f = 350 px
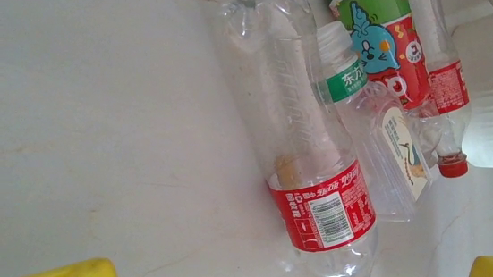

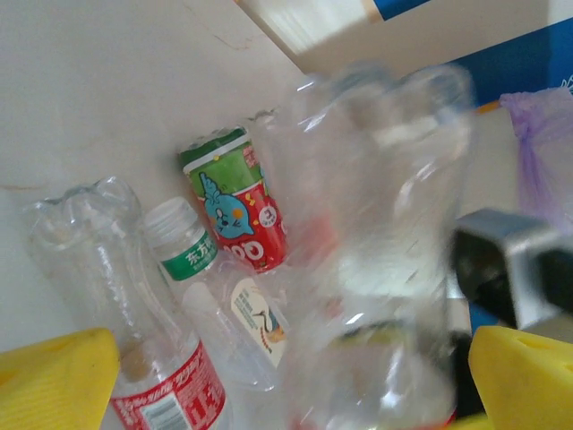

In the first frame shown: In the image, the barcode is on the right.
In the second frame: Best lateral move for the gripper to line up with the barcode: left.
